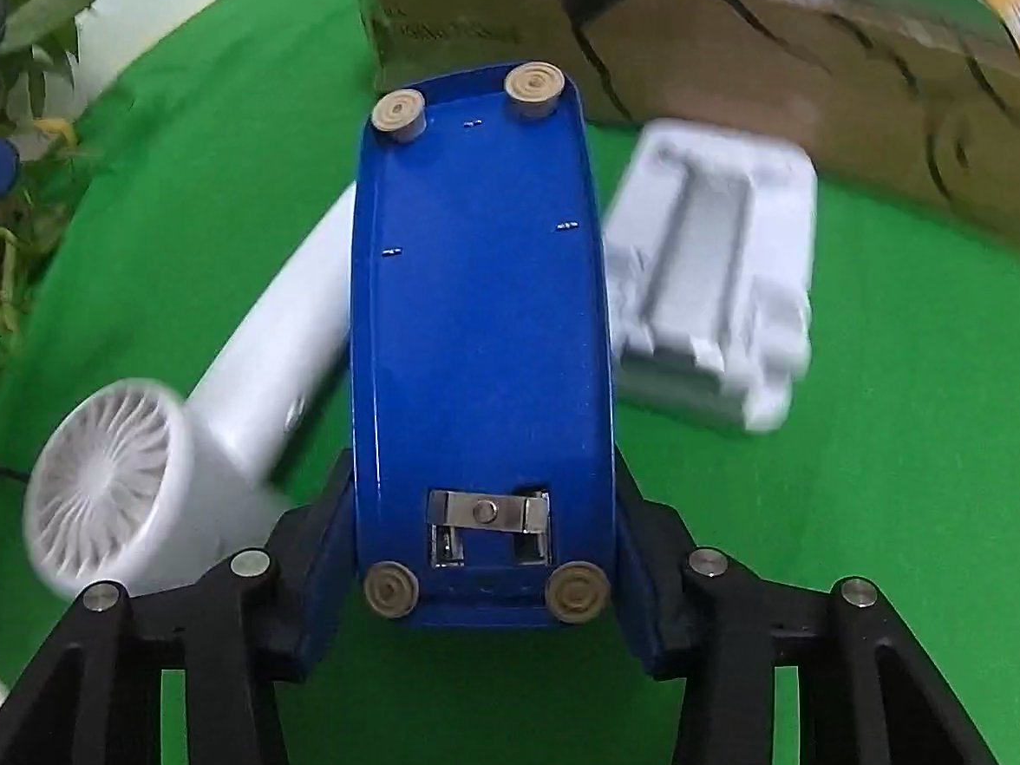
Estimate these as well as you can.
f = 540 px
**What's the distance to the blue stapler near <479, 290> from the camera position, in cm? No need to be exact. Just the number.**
11

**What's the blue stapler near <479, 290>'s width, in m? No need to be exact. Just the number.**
0.05

